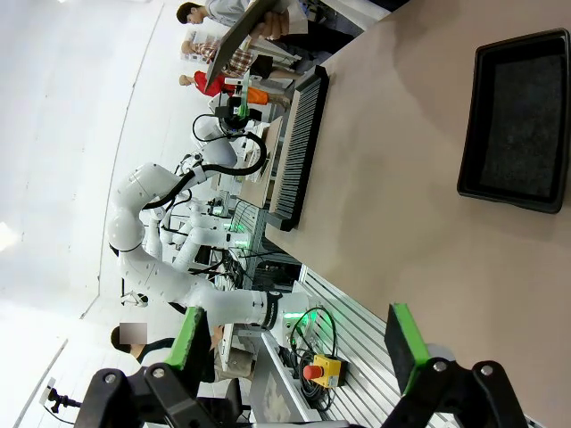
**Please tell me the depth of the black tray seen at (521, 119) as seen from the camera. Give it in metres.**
About 0.26 m.

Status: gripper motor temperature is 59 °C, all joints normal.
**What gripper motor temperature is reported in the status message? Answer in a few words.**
59 °C

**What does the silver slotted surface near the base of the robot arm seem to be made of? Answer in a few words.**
Metal

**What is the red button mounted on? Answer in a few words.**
A yellow box

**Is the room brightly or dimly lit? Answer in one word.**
Brightly

